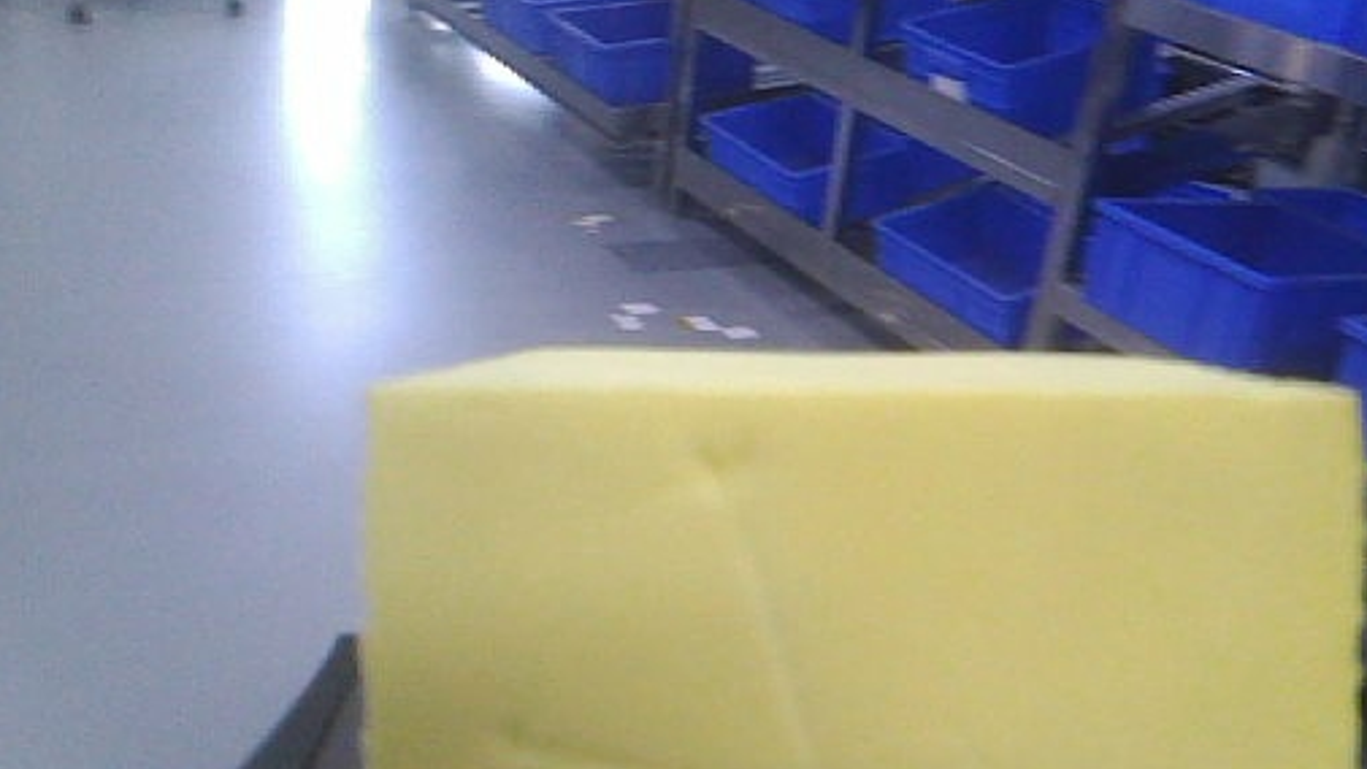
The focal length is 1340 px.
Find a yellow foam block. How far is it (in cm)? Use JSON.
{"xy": [856, 699], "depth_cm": 8.1}
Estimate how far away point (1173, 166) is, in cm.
226.0
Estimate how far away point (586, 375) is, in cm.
8.2
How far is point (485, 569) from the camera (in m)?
0.081
